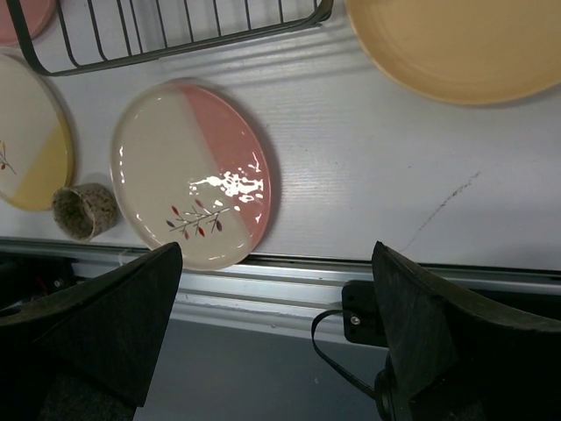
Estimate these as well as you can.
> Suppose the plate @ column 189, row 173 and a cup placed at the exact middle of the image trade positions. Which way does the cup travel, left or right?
Left
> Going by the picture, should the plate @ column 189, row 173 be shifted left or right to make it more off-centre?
Left
